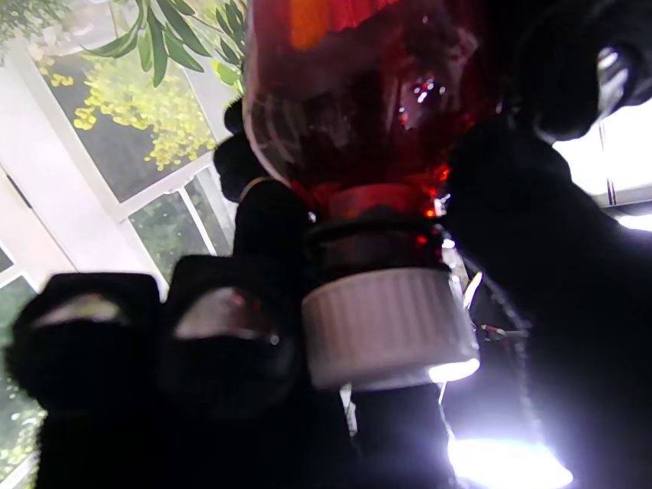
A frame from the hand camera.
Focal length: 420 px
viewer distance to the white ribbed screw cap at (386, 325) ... 75mm
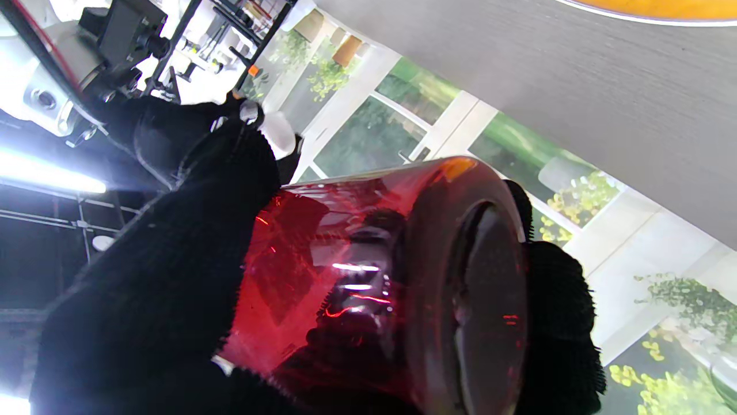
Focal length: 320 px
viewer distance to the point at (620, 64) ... 242mm
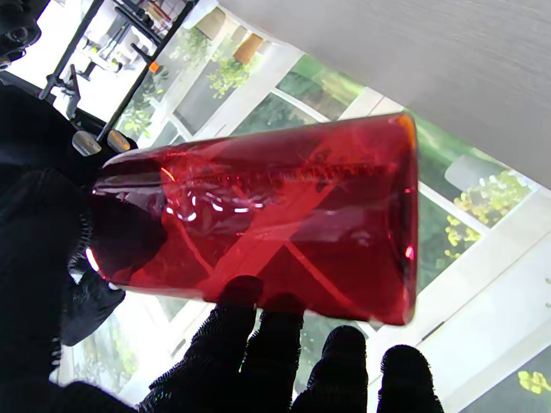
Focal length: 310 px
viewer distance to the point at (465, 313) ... 435mm
